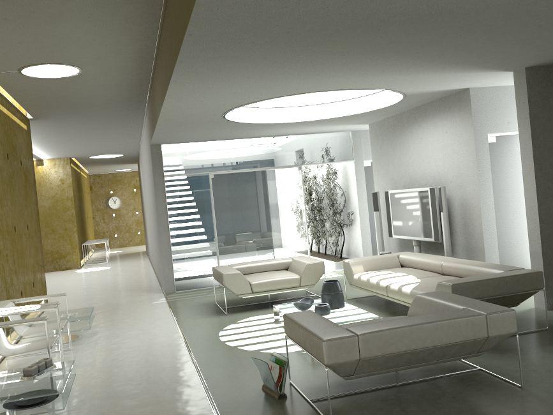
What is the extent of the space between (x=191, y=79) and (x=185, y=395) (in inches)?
110

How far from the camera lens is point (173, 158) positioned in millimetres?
10277

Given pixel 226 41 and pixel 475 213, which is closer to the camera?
pixel 226 41

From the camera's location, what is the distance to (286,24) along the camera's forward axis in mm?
3839

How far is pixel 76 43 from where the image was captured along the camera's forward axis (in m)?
5.74

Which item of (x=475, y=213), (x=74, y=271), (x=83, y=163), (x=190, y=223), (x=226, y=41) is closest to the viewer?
(x=226, y=41)

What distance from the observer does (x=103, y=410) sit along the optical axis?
4433mm

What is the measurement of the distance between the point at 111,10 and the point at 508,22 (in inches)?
129

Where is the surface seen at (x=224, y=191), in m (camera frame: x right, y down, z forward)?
(-0.96, -0.29, 10.47)

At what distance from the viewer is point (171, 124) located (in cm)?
795

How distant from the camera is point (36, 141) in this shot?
12535 mm

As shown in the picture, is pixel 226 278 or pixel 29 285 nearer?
pixel 226 278

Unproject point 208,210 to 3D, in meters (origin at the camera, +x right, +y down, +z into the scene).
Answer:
(-1.26, 0.05, 10.43)

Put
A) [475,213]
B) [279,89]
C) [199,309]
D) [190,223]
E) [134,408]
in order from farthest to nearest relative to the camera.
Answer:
[190,223]
[199,309]
[475,213]
[279,89]
[134,408]

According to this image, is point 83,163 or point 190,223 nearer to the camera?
point 190,223

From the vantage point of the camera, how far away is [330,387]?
177 inches

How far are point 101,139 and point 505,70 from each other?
9.65m

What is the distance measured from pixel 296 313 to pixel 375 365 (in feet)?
2.96

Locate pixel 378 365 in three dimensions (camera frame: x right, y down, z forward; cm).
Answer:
(70, 109, 393)

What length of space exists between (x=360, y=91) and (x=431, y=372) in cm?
483

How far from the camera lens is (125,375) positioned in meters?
5.33

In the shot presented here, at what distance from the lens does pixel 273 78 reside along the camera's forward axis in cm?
553

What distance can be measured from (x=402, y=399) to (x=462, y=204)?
13.8 ft
